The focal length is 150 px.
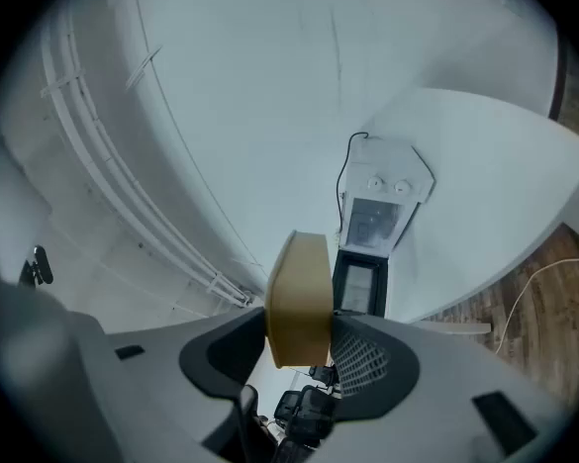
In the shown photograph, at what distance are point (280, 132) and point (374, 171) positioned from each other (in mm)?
575

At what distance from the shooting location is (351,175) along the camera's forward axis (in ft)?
1.343

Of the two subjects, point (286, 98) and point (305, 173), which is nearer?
point (286, 98)

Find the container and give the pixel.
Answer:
(299,300)

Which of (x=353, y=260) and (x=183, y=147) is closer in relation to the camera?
(x=353, y=260)

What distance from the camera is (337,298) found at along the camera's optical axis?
0.595 m

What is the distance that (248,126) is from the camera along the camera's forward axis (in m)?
0.744

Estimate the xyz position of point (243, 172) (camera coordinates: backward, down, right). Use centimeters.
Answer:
(-103.2, -42.9, -33.3)

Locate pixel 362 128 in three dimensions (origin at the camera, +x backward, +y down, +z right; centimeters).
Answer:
(-54.9, -46.5, 32.2)

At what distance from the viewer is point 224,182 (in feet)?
3.924

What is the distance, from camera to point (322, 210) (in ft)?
3.388

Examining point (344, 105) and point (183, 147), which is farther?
point (183, 147)

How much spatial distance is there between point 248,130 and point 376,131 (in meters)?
0.675

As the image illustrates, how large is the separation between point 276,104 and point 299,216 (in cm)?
77.2

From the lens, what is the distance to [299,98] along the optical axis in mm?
552

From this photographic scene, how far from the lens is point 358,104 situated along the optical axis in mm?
480

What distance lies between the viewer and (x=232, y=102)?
65.3cm

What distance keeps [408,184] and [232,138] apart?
0.974 m
